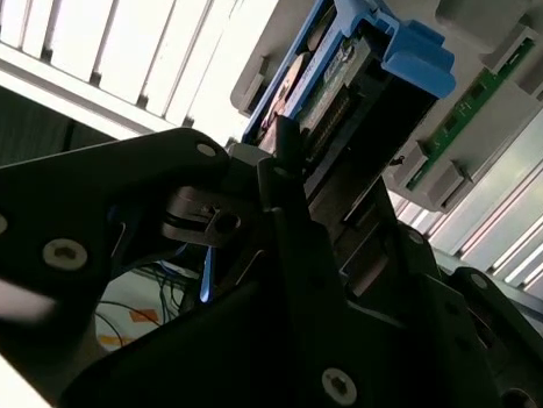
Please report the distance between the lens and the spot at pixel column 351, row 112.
12.8 centimetres
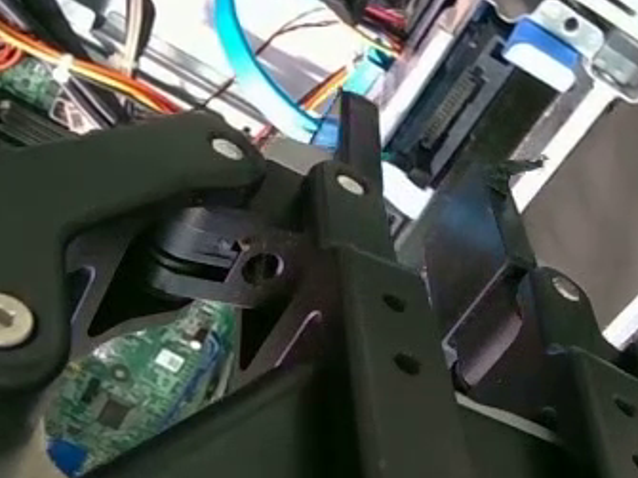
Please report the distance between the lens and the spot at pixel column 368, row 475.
6.7 centimetres
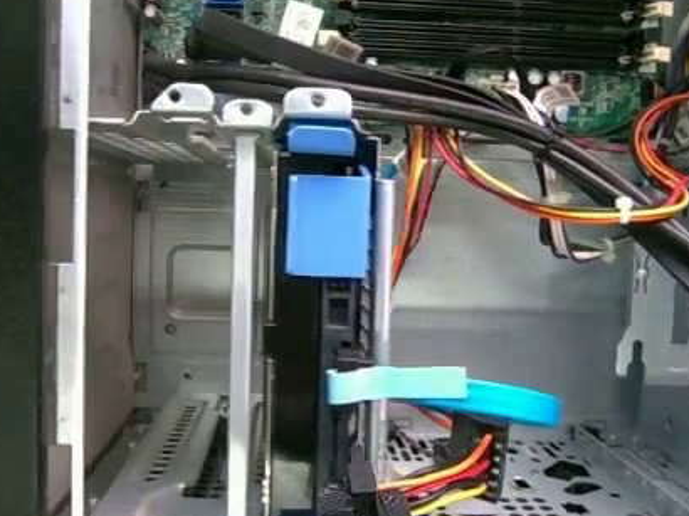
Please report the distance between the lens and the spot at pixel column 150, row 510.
19.6 centimetres
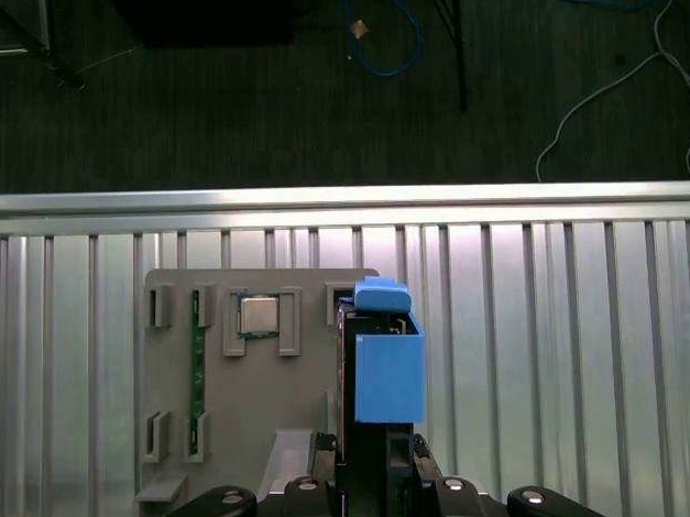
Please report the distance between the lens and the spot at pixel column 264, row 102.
122.4 centimetres
